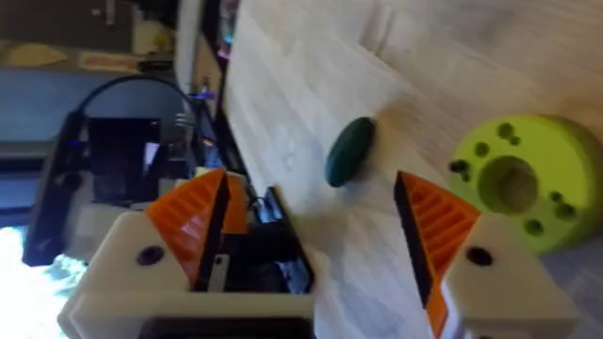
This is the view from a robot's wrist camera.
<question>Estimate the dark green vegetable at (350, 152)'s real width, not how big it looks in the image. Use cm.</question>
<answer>4 cm</answer>
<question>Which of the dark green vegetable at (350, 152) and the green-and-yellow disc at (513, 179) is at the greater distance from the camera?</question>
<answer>the dark green vegetable</answer>
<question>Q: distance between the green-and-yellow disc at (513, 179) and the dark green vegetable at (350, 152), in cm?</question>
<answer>16 cm</answer>
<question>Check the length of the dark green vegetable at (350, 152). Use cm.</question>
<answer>9 cm</answer>
